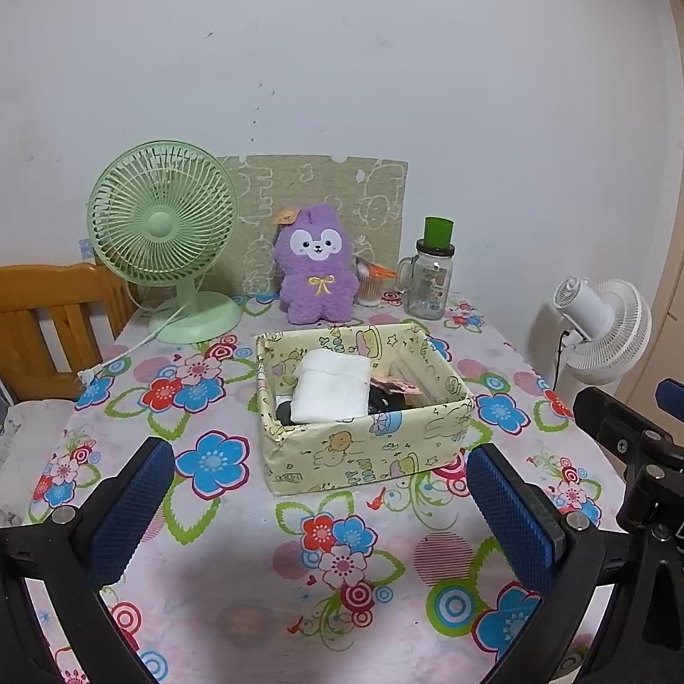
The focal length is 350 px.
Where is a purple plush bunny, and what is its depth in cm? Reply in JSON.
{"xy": [314, 269], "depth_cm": 59.0}
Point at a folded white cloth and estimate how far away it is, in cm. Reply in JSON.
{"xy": [333, 392], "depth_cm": 32.7}
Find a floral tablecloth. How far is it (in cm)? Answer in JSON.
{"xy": [257, 570], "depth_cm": 25.1}
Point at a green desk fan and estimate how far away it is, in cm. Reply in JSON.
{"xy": [168, 238], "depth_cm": 42.4}
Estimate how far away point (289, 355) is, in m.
0.405
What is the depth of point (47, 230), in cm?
57.0
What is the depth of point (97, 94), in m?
0.454
